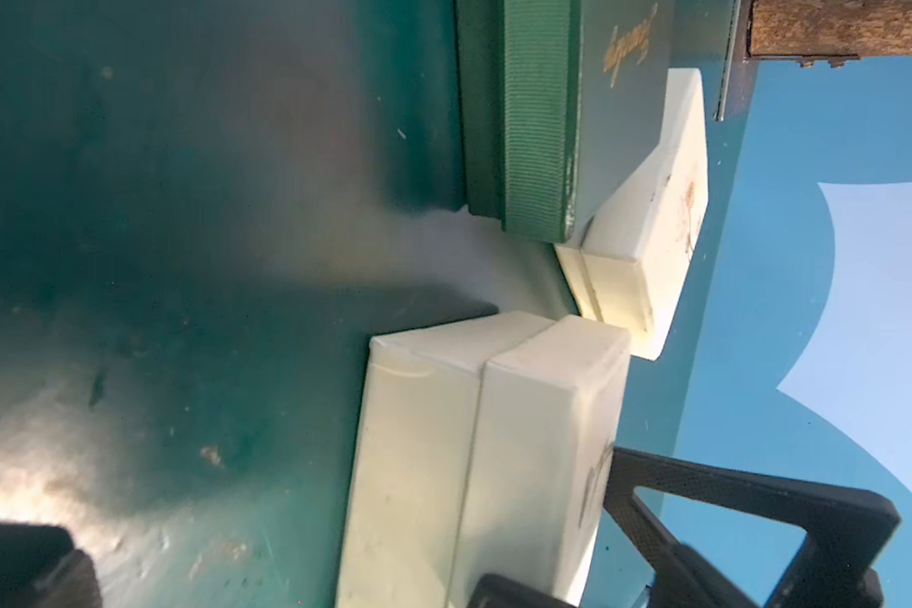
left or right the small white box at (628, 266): right
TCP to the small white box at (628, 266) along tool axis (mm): 112
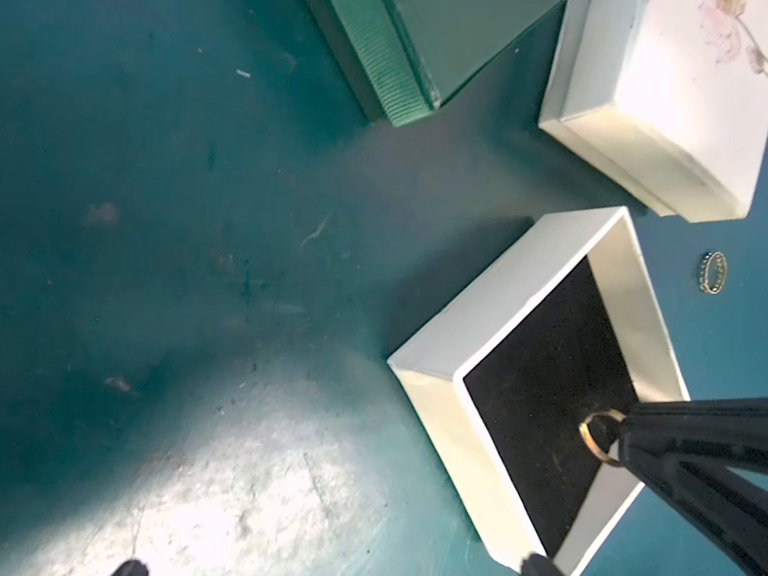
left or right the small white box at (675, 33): right
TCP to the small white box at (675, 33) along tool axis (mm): 117
